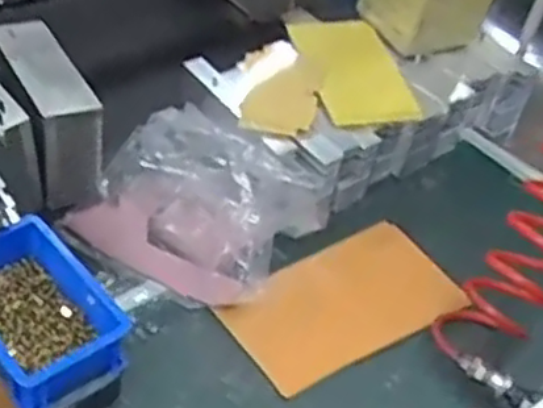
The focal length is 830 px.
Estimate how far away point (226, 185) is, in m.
0.76
